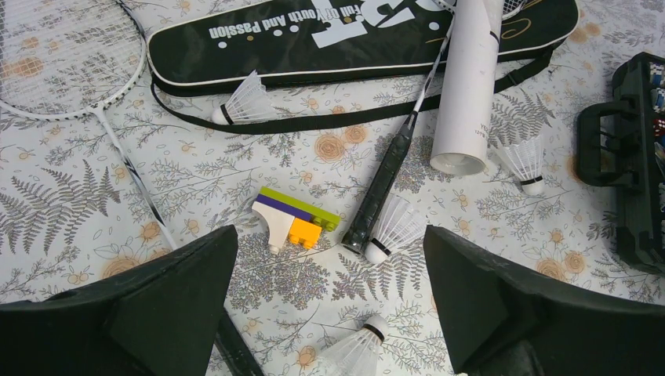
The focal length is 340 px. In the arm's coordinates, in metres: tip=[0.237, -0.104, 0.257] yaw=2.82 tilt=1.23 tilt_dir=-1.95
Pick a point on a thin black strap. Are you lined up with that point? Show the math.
Thin black strap: at (326, 121)
Where the gripper would land if it went straight down: (300, 284)
Error right in the image ≈ 0.028 m
Error up in the image ≈ 0.208 m
Image right, in the arm's axes = (cos(yaw), sin(yaw)) = (cos(2.82), sin(2.82)) = (-0.949, 0.316)
Image up, in the arm's axes = (-sin(yaw), cos(yaw)) = (-0.316, -0.949)
Move = error right × image right + error up × image up = 0.028 × (-0.949, 0.316) + 0.208 × (-0.316, -0.949) = (-0.092, -0.189) m
New position = tip + move = (0.237, -0.104) + (-0.092, -0.189) = (0.145, -0.293) m
Distance to move = √((-0.092)² + (-0.189)²) = 0.210 m
Lined up (within 0.02 m)? 0.210 ≥ 0.02, so no
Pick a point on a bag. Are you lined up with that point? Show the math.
Bag: at (310, 42)
Where the gripper would land if it went straight down: (300, 284)
Error right in the image ≈ 0.003 m
Error up in the image ≈ 0.328 m
Image right, in the arm's axes = (cos(yaw), sin(yaw)) = (cos(2.82), sin(2.82)) = (-0.949, 0.316)
Image up, in the arm's axes = (-sin(yaw), cos(yaw)) = (-0.316, -0.949)
Move = error right × image right + error up × image up = 0.003 × (-0.949, 0.316) + 0.328 × (-0.316, -0.949) = (-0.106, -0.310) m
New position = tip + move = (0.237, -0.104) + (-0.106, -0.310) = (0.131, -0.414) m
Distance to move = √((-0.106)² + (-0.310)²) = 0.328 m
Lined up (within 0.02 m)? 0.328 ≥ 0.02, so no
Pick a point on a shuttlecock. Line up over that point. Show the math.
Shuttlecock: at (248, 107)
Where the gripper would land if it went straight down: (300, 284)
Error right in the image ≈ -0.072 m
Error up in the image ≈ 0.203 m
Image right, in the arm's axes = (cos(yaw), sin(yaw)) = (cos(2.82), sin(2.82)) = (-0.949, 0.316)
Image up, in the arm's axes = (-sin(yaw), cos(yaw)) = (-0.316, -0.949)
Move = error right × image right + error up × image up = -0.072 × (-0.949, 0.316) + 0.203 × (-0.316, -0.949) = (0.004, -0.215) m
New position = tip + move = (0.237, -0.104) + (0.004, -0.215) = (0.241, -0.319) m
Distance to move = √(0.004² + (-0.215)²) = 0.215 m
Lined up before moving (within 0.02 m)? 0.215 ≥ 0.02, so no
